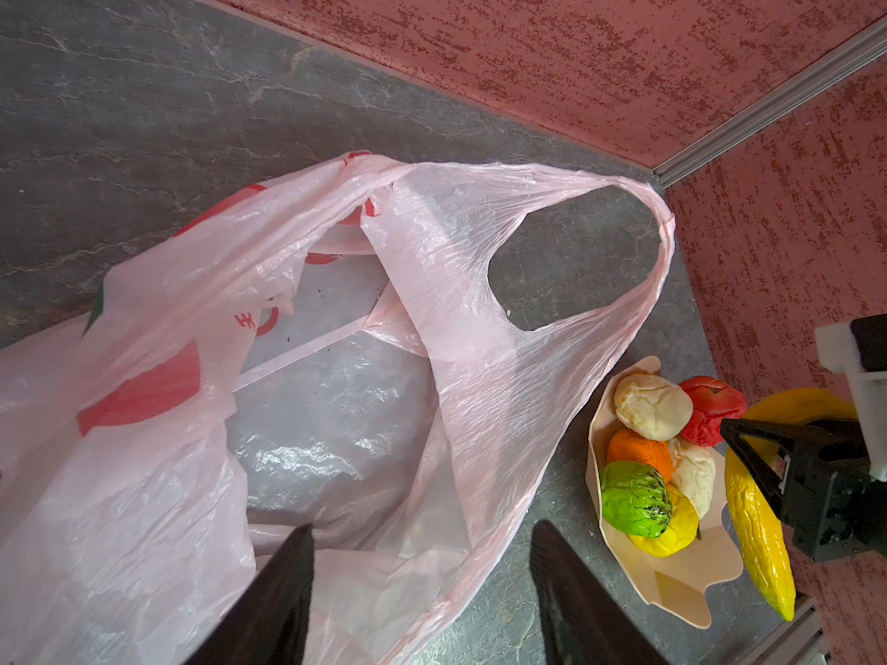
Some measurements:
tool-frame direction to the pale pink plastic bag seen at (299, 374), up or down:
Down
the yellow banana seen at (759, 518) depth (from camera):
27.7 cm
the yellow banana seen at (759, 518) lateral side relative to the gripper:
Right
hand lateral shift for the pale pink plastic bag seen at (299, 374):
Left: 9.9 cm
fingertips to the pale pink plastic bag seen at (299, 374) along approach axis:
20.1 cm
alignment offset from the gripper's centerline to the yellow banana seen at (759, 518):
Right: 25.1 cm and down: 15.3 cm
